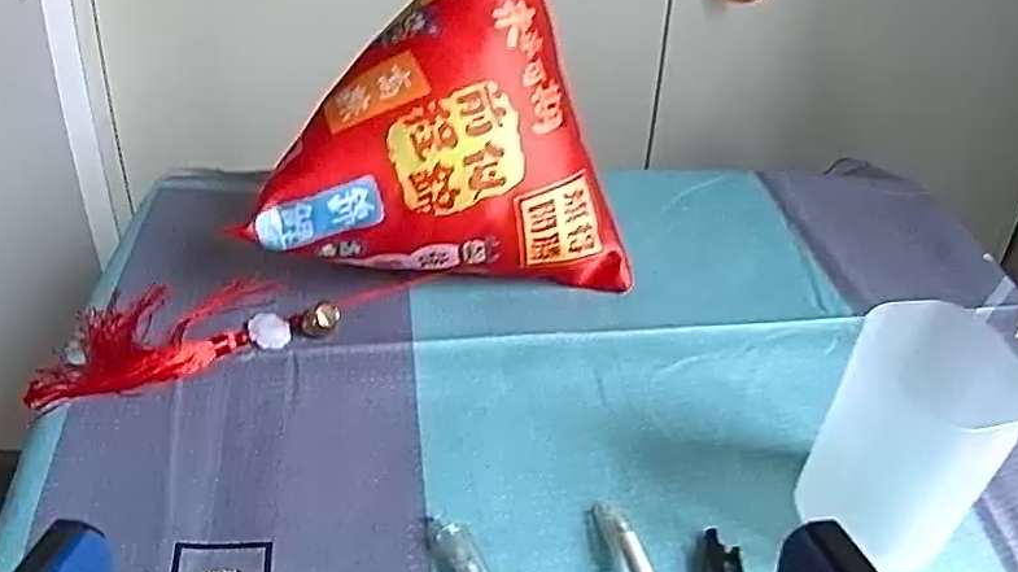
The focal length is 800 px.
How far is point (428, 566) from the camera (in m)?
0.291
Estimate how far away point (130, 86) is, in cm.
66.9
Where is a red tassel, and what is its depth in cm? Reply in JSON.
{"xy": [110, 363], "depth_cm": 36.3}
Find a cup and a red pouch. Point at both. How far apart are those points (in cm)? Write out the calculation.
Cup: at (917, 463), depth: about 23.8 cm
Red pouch: at (441, 158), depth: about 35.9 cm
Gap in the image plane: about 20.5 cm
Depth gap = 35.9 - 23.8 = 12.1 cm
Straight-line distance = sqrt(gap in the image plane^2 + depth gap^2) = sqrt(20.5^2 + 12.1^2) = 23.8 cm
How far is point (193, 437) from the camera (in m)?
0.334
